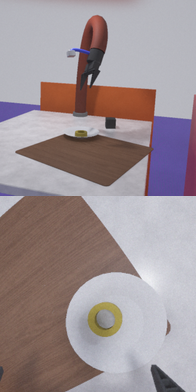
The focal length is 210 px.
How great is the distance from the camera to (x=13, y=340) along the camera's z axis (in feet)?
1.214

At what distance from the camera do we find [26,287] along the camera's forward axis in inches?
14.37

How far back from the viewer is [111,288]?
0.331m

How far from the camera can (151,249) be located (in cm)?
33.2

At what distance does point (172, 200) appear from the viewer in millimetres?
325
